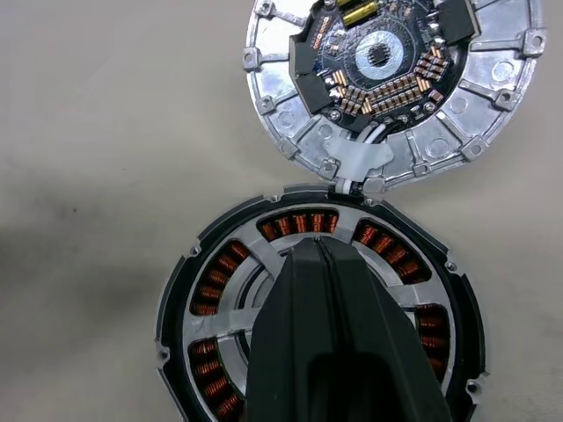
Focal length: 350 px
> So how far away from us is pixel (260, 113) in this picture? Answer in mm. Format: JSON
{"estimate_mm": 118}
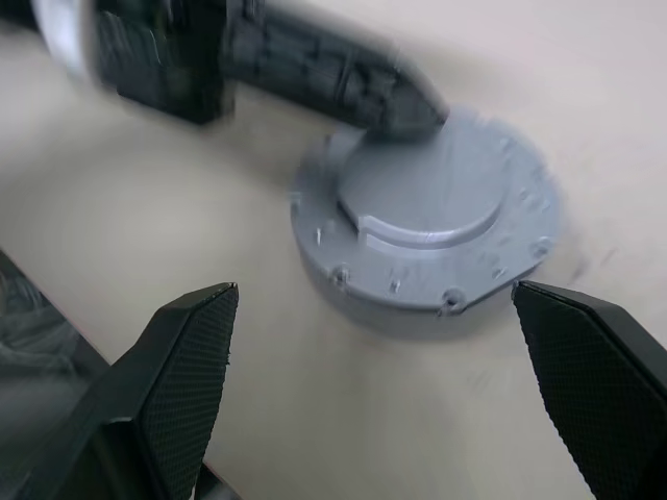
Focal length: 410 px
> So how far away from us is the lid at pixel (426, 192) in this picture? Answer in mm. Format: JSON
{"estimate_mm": 142}
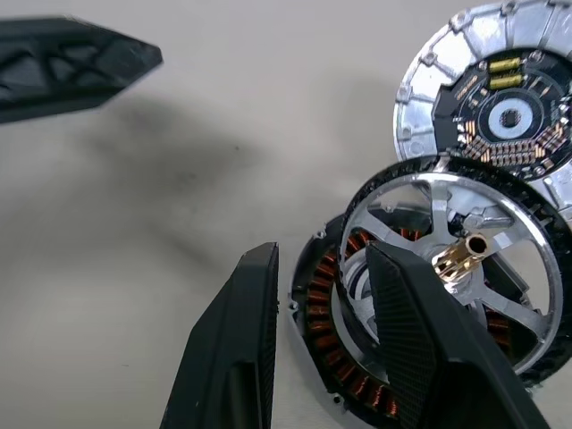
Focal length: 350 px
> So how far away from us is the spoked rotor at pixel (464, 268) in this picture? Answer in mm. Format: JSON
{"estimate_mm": 117}
